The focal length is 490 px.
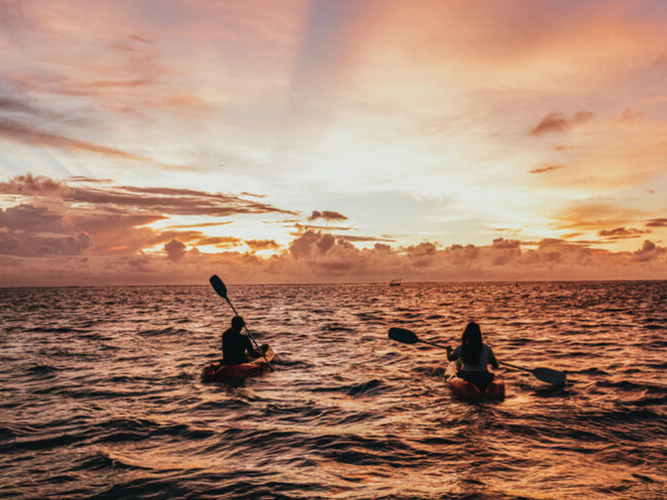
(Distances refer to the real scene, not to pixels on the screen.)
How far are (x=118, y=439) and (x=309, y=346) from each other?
16.0 m

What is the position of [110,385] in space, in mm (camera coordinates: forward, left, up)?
(16686, 7110, -4418)

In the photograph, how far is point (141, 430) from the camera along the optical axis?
11.6 meters

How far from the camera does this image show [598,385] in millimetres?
14163

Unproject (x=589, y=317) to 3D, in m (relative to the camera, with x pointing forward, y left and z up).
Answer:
(41.42, -22.79, -6.12)

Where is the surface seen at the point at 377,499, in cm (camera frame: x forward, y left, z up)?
(732, -69, -373)

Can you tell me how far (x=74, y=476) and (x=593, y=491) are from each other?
8517 millimetres

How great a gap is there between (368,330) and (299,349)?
35.6 ft

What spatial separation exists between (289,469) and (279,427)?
278 centimetres

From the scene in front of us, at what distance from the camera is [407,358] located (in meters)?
21.2

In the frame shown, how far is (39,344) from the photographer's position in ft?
96.5

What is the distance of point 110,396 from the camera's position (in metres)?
15.1

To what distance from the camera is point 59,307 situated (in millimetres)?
80189

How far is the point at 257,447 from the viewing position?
1019 centimetres

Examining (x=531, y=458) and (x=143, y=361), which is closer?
(x=531, y=458)

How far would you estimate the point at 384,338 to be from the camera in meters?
29.8

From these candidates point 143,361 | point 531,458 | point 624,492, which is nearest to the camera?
point 624,492

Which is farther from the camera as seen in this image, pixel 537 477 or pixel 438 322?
pixel 438 322

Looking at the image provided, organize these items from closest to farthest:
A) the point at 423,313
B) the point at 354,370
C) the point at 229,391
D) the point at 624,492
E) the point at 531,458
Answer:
1. the point at 624,492
2. the point at 531,458
3. the point at 229,391
4. the point at 354,370
5. the point at 423,313

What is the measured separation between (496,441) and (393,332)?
7.87 m

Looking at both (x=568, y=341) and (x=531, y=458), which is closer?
(x=531, y=458)

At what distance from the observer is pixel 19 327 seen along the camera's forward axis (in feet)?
138

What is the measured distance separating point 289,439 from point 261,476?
207 centimetres
